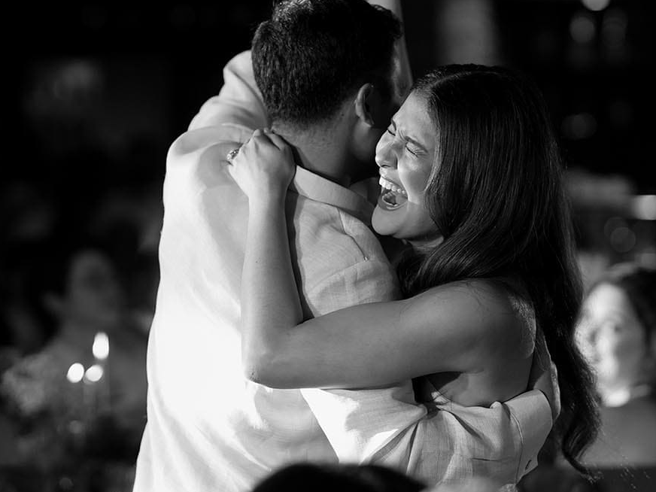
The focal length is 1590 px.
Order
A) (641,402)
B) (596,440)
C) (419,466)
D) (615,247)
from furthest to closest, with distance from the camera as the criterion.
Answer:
1. (615,247)
2. (641,402)
3. (596,440)
4. (419,466)

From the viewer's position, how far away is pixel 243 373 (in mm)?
2141

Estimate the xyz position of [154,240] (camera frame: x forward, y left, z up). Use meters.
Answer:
(6.85, 0.75, 0.02)

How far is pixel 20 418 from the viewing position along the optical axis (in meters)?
4.41

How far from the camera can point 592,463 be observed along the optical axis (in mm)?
3720

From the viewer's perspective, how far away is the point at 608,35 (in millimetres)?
12167

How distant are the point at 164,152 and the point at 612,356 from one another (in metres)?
8.44

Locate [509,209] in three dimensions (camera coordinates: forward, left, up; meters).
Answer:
(2.11, -0.24, 0.05)

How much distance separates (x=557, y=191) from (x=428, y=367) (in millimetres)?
313

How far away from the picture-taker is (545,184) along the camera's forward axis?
213 cm

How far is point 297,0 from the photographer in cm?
223

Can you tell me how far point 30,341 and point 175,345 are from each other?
3.91 m

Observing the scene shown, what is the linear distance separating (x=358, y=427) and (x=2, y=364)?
3.33m

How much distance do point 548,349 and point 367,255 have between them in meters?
0.31

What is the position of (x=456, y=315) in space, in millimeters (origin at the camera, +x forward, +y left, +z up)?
(2046, -165, -89)

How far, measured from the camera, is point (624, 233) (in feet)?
37.9

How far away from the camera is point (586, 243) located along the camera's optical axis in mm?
9551

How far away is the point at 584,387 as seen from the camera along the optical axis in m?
2.32

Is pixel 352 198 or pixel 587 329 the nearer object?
pixel 352 198

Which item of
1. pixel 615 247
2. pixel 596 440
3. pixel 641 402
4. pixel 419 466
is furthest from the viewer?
pixel 615 247

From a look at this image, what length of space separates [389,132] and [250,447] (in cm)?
48

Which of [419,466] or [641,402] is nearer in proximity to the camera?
[419,466]

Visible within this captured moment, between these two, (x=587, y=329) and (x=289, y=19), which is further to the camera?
(x=587, y=329)
